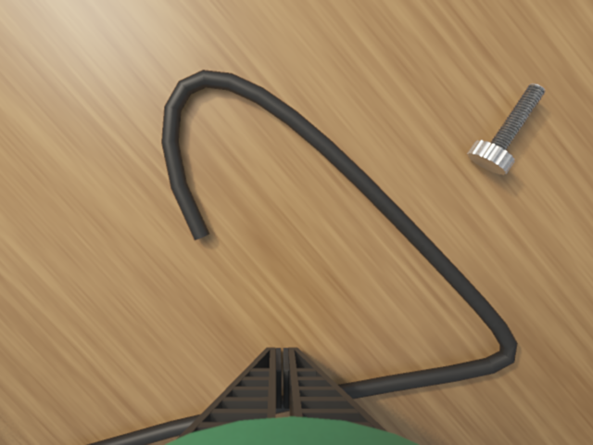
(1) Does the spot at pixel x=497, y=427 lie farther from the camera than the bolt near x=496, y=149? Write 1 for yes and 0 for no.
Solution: 1
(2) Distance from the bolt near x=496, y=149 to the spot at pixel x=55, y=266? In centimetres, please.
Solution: About 16.3 centimetres, straight-line.
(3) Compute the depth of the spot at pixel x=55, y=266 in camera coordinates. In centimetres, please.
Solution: Somewhere near 16.3 centimetres.
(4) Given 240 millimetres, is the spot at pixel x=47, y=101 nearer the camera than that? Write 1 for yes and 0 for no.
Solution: 1
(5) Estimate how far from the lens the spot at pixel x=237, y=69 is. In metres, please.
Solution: About 0.157 metres.
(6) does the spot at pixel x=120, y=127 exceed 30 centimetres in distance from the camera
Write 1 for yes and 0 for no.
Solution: 0
